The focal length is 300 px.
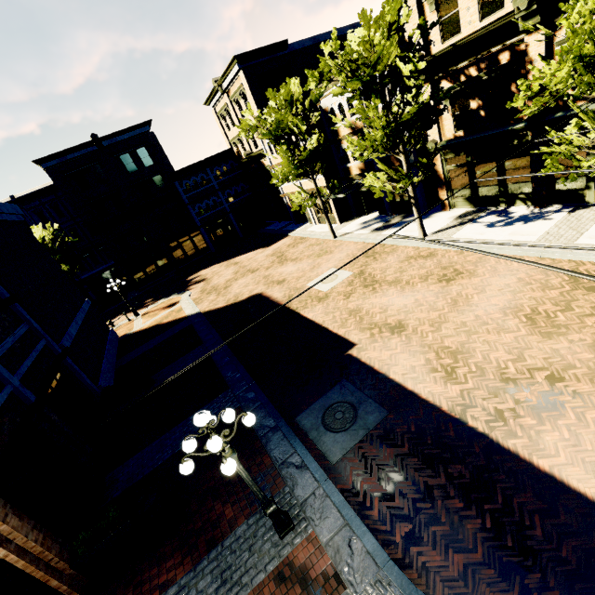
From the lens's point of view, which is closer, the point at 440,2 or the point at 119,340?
the point at 440,2

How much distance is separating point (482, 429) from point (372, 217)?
1912 cm

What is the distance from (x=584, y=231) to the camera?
11312mm

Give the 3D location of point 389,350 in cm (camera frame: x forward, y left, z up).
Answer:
(1015, -312, -182)

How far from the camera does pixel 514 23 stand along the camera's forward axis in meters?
11.6

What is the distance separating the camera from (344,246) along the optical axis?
20547 millimetres

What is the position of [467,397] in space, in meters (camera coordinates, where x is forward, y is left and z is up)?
(7.61, -4.34, -2.56)

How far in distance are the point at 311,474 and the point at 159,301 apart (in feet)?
78.3

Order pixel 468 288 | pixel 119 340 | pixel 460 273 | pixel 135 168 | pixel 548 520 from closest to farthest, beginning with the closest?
pixel 548 520 < pixel 468 288 < pixel 460 273 < pixel 119 340 < pixel 135 168

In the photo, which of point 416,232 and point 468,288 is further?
point 416,232

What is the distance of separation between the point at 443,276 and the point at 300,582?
11.3m

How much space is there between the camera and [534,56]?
11.7 m

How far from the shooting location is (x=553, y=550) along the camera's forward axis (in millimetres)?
4797

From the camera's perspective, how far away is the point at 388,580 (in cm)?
514

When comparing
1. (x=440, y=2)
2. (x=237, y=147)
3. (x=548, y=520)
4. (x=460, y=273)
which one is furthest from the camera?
(x=237, y=147)

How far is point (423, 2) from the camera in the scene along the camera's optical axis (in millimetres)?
13703

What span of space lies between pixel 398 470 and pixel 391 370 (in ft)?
10.4

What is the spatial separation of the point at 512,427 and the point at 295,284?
13.1 m

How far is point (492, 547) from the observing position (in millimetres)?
5105

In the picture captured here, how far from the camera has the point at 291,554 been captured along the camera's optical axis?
239 inches

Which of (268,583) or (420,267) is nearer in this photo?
(268,583)

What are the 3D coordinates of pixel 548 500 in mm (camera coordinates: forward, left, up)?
(5336, -4494, -3643)

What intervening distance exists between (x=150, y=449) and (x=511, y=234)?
55.6 ft
